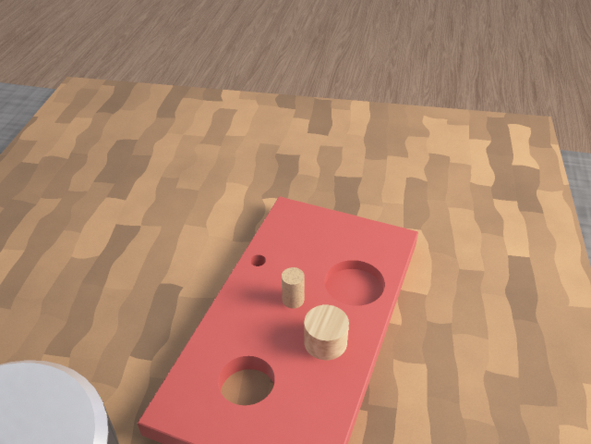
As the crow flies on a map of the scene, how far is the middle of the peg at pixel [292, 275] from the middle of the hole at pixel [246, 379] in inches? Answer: 2 inches
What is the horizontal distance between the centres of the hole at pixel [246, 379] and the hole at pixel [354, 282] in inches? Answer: 3 inches
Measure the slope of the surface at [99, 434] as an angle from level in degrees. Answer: 44°
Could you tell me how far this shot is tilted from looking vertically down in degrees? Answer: 47°
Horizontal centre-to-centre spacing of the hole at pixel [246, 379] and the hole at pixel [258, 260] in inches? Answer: 3 inches
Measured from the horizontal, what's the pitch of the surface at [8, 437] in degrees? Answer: 0°
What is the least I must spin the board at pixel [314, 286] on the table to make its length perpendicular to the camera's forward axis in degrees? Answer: 69°
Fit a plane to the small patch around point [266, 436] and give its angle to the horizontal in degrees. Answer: 0°
